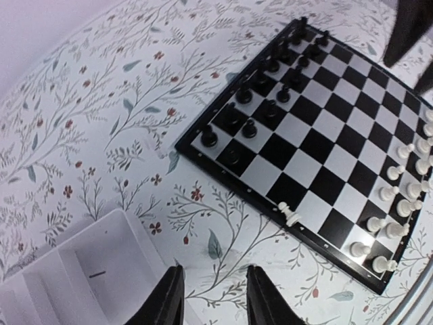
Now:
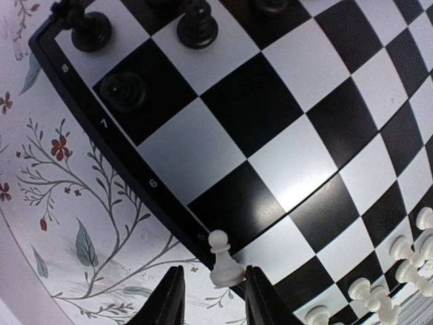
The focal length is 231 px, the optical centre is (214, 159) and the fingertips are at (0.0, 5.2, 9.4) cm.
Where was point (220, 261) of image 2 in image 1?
[287, 214]
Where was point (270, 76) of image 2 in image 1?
[280, 139]
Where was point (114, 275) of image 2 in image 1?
[232, 259]
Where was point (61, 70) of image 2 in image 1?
[198, 156]
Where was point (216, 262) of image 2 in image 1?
[286, 216]
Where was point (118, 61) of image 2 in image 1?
[223, 149]
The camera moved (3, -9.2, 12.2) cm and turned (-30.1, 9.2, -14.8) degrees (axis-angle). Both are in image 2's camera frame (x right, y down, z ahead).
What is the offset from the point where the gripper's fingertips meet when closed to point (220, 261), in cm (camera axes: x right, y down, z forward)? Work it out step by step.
In image 1: (287, 214)
Lens distortion: small
With the camera's turn undone = (287, 214) rotated by (30.1, -9.2, 14.8) degrees = (247, 103)
Shift in y = 103 - 261 = -158 px
Pixels from centre = 103 - 159 = -56 px
Depth = (focal length * move down - pixels from centre * move ahead) / shift = (231 * (-9.2) - (-56) * 12.2) / (-158) = (-2125.2 - (-683.2)) / (-158) = -1442 / (-158) = 9.1 cm
Right of the camera: about 0.3 cm
Down from the camera: about 4.4 cm
From the fingertips = (right, down, depth) - fingertips = (0.3, 4.4, 9.1) - (0.0, 5.2, 9.4) = (0.3, -0.8, -0.3) cm
Is that point where the fingertips would close? yes
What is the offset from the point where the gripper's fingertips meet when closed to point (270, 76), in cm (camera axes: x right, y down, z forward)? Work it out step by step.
In image 1: (280, 139)
Lens distortion: too large to triangulate
Depth: about 8.7 cm
Right of the camera: about 2.3 cm
Down from the camera: about -3.3 cm
From the fingertips = (right, down, depth) - fingertips = (2.3, -3.3, 8.7) - (0.0, 5.2, 9.4) = (2.3, -8.5, -0.7) cm
Is that point where the fingertips would close? no
